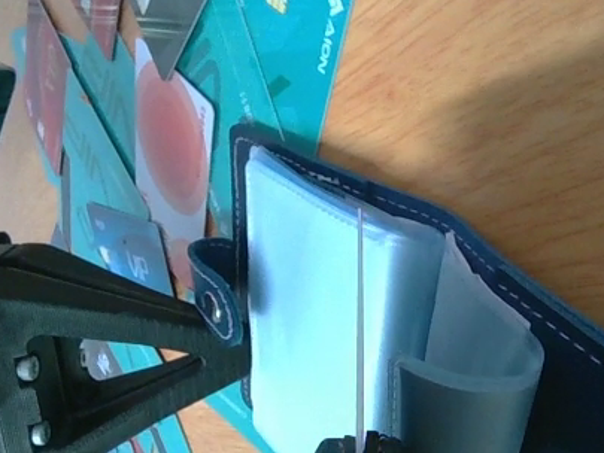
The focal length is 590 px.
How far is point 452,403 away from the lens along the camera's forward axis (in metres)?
0.095

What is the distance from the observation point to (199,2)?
17.7 centimetres

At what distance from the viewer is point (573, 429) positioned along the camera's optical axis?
0.095m

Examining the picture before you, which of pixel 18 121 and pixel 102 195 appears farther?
pixel 18 121

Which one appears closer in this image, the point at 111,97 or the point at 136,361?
the point at 111,97

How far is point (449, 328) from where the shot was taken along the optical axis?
11.3 centimetres

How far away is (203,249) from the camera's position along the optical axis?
0.173 meters

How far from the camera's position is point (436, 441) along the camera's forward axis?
100mm

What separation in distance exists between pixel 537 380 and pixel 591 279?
20 millimetres

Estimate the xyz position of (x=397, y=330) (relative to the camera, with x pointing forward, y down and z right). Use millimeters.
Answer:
(117, 21, 19)

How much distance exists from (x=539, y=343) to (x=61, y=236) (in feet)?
1.094

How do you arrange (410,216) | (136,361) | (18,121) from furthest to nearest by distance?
1. (18,121)
2. (136,361)
3. (410,216)

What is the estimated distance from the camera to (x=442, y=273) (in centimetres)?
11.3

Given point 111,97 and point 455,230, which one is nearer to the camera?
point 455,230

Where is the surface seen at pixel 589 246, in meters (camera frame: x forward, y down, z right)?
(0.096, 0.003, 0.049)

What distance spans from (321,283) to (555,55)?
0.222 feet

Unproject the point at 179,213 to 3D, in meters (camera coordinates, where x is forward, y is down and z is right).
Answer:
(0.223, -0.004, -0.045)

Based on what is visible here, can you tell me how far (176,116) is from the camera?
0.677 ft

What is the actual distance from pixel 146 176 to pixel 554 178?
0.178 metres

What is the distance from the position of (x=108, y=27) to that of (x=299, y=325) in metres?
0.155

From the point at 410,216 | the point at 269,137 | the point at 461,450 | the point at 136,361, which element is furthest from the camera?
the point at 136,361

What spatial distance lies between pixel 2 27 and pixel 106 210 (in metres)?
0.157

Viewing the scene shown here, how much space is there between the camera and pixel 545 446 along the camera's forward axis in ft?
0.332
